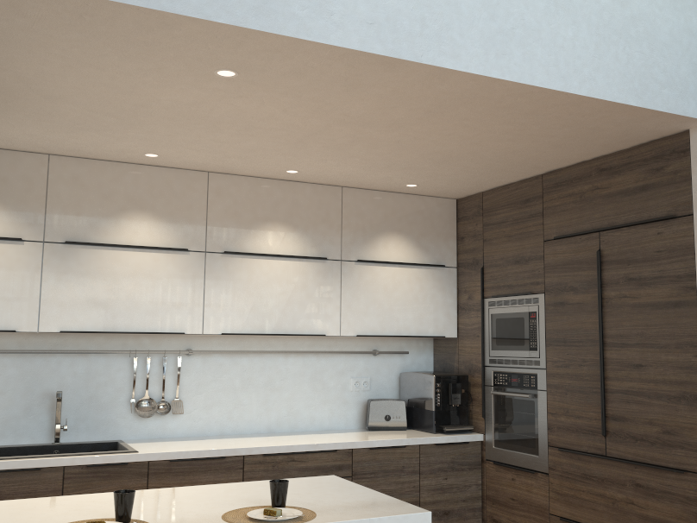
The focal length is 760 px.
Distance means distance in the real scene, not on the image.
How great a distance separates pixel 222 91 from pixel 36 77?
0.69 metres

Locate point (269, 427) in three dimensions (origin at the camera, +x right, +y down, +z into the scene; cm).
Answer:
(-49, 104, 484)

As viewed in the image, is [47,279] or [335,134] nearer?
[335,134]

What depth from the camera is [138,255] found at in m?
4.28

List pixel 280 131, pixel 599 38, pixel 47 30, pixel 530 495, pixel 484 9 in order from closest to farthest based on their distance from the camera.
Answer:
1. pixel 47 30
2. pixel 484 9
3. pixel 599 38
4. pixel 280 131
5. pixel 530 495

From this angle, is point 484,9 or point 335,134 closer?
point 484,9

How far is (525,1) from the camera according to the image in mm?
2947

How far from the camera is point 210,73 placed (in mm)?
2865

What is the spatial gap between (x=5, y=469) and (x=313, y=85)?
2326 mm

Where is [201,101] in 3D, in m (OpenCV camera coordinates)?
(-0.61, -0.67, 3.19)

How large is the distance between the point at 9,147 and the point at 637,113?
310 centimetres

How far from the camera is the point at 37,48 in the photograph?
2655 millimetres

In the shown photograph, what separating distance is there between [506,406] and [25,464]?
375 cm

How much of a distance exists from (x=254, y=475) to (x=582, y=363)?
186cm

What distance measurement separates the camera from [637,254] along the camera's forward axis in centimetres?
372

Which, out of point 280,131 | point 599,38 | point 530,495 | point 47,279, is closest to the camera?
point 599,38

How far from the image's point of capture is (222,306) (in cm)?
446

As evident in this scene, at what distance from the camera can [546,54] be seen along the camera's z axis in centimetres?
297

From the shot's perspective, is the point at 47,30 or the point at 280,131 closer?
the point at 47,30

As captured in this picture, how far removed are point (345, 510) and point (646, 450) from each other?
1755mm

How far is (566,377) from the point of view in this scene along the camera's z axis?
4.14 meters

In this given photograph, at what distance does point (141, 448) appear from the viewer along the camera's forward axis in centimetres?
411

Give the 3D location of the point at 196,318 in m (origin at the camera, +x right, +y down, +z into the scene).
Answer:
(-0.86, 0.32, 4.38)
